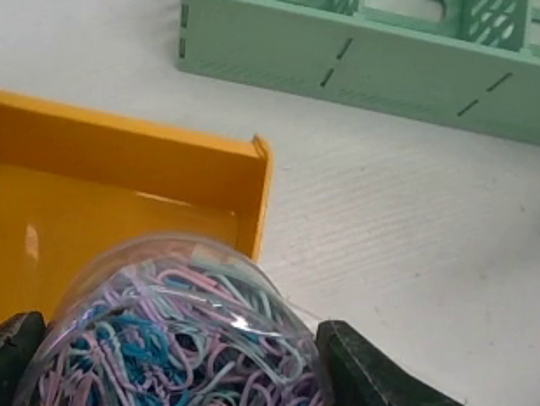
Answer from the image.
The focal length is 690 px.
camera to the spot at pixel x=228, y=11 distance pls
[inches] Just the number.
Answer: 13.0
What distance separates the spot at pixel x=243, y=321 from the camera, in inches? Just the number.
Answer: 4.6
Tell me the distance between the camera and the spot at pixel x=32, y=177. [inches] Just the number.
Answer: 10.8
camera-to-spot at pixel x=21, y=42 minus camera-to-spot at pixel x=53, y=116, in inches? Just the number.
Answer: 7.0
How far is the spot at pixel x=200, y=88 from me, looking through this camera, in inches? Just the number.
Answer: 15.8
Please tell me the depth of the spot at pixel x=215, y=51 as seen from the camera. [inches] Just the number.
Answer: 14.6
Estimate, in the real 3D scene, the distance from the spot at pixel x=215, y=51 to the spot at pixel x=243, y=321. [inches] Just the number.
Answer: 10.7
